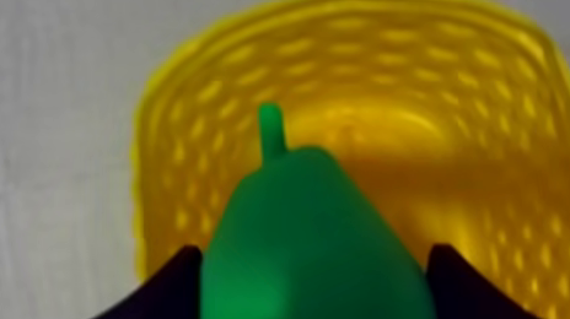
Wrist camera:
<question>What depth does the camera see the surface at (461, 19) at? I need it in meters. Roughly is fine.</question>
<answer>Its depth is about 0.20 meters.</answer>
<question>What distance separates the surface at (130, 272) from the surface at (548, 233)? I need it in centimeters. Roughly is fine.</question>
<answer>Roughly 23 centimeters in a straight line.</answer>
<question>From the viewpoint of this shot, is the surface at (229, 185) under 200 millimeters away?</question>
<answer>no</answer>
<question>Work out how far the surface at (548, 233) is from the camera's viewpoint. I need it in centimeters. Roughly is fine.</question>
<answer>Around 20 centimeters.</answer>
